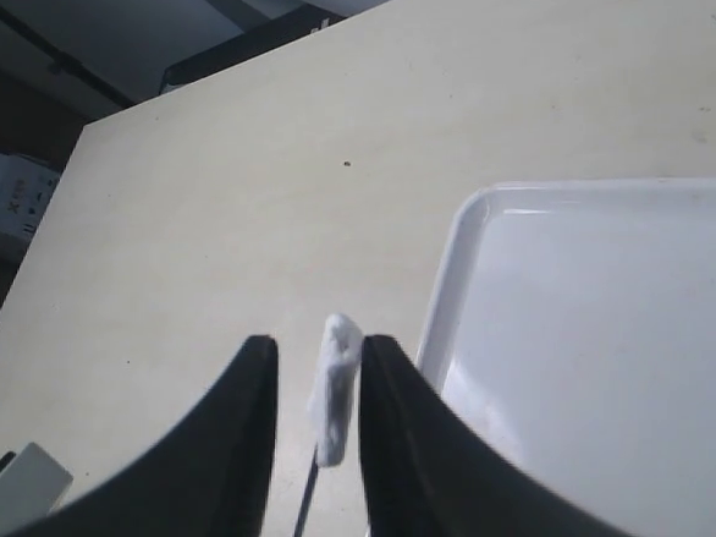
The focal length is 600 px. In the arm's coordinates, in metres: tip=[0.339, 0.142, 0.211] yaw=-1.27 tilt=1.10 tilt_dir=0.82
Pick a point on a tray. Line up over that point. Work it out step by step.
Tray: pixel (567, 346)
Where the gripper would land: (676, 489)
Offset right in the picture: about -0.035 m
Offset up in the picture: about 0.073 m
Picture right, in the arm's axes = (cos(yaw), sin(yaw)) = (cos(-1.27), sin(-1.27)) = (0.296, -0.955)
Picture up, in the arm's axes = (-sin(yaw), cos(yaw)) = (0.955, 0.296)
Move = offset right * picture right + offset up * picture up = -0.035 * (0.296, -0.955) + 0.073 * (0.955, 0.296) = (0.059, 0.055) m
Target = tip + move = (0.339, 0.142) + (0.059, 0.055) = (0.398, 0.197) m
Distance to move = sqrt(0.059^2 + 0.055^2) = 0.081 m
Lined up before the move (within 0.02 m)? 0.081 >= 0.02, so no
